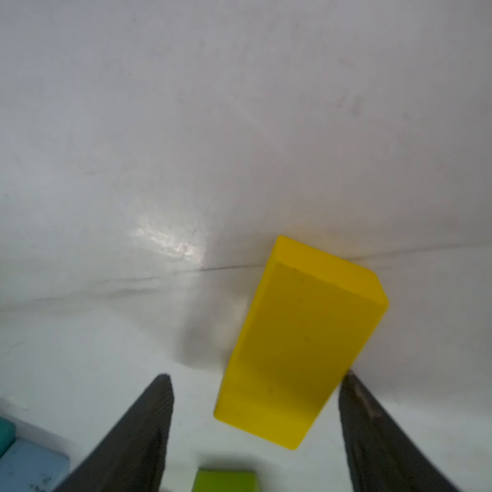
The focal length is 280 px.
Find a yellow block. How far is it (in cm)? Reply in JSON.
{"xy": [319, 303], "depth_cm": 7.0}
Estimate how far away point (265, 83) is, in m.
0.07
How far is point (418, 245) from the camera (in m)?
0.07
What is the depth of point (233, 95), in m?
0.07
